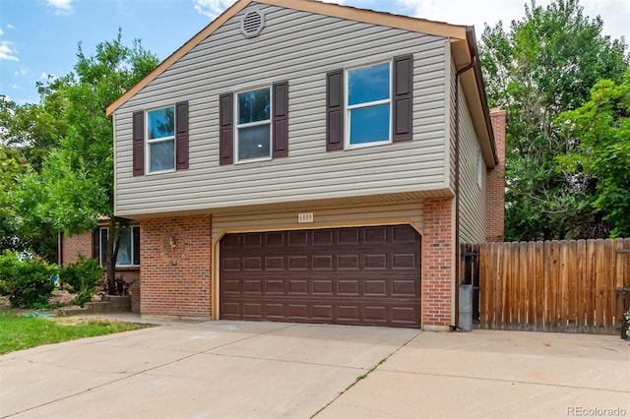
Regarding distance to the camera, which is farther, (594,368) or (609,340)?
(609,340)

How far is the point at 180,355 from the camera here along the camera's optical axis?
241 inches

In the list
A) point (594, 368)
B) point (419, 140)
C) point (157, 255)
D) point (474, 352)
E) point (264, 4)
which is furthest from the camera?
point (157, 255)

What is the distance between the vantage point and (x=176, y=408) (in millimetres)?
3938

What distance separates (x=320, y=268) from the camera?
881 centimetres

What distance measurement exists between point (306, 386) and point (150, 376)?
1995 mm

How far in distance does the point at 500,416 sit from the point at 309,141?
228 inches

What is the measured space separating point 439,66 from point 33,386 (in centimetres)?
737

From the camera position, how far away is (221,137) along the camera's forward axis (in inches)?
355

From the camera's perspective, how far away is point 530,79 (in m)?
18.1

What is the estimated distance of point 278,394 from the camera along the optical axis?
425 cm

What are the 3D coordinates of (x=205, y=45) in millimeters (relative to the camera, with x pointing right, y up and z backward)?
(-2466, 3682, -9367)

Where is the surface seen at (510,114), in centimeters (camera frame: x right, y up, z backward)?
(844, 410, -1800)

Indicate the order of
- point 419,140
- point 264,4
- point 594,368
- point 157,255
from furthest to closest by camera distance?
1. point 157,255
2. point 264,4
3. point 419,140
4. point 594,368

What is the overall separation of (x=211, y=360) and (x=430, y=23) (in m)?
6.49

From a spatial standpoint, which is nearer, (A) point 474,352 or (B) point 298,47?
(A) point 474,352

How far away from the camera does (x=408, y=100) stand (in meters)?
7.34

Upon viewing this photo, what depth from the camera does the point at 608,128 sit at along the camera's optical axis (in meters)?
12.6

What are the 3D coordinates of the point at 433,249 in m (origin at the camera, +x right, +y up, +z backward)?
(2.18, -0.73, -7.65)

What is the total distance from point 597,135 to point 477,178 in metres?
4.38

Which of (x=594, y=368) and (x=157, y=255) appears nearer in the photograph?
(x=594, y=368)

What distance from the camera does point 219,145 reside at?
9.05 meters

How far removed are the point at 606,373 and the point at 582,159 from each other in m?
10.3
